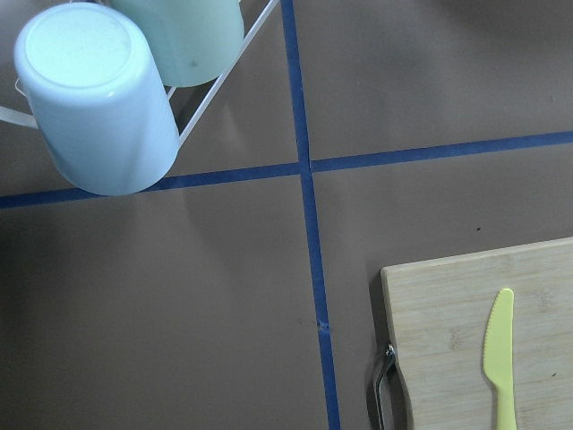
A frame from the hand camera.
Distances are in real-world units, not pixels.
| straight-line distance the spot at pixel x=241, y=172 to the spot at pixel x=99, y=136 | 15.3 centimetres |
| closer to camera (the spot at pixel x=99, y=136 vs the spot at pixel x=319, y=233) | The spot at pixel x=99, y=136 |
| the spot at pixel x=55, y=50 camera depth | 18.1 centimetres |
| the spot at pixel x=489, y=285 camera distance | 33.4 centimetres |
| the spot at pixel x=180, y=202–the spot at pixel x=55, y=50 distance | 17.5 centimetres |
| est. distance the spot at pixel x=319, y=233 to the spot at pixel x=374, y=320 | 8.6 centimetres |
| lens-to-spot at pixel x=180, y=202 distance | 34.4 centimetres |
